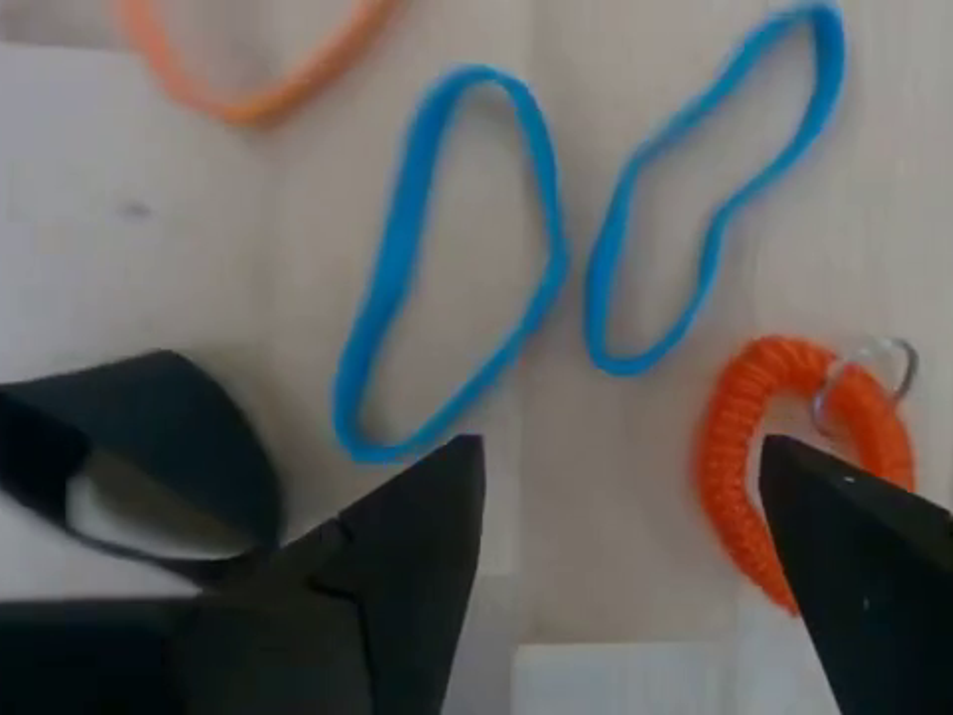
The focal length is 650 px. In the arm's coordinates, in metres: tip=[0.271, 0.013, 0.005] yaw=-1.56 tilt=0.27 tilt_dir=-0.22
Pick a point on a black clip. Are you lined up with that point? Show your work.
Black clip: pixel (128, 457)
Where the gripper would land: (616, 434)
Error right in the picture ≈ -0.084 m
Error up in the picture ≈ 0.002 m
Picture right, in the arm's axes = (cos(yaw), sin(yaw)) = (cos(-1.56), sin(-1.56)) = (0.011, -1.000)
Picture up, in the arm's axes = (-sin(yaw), cos(yaw)) = (1.000, 0.011)
Move = error right × picture right + error up × picture up = -0.084 × (0.011, -1.000) + 0.002 × (1.000, 0.011) = (0.001, 0.084) m
Target = tip + move = (0.271, 0.013) + (0.001, 0.084) = (0.272, 0.097) m
Length of the move = √(0.001² + 0.084²) = 0.084 m
Lined up (within 0.02 m)? 0.084 ≥ 0.02, so no
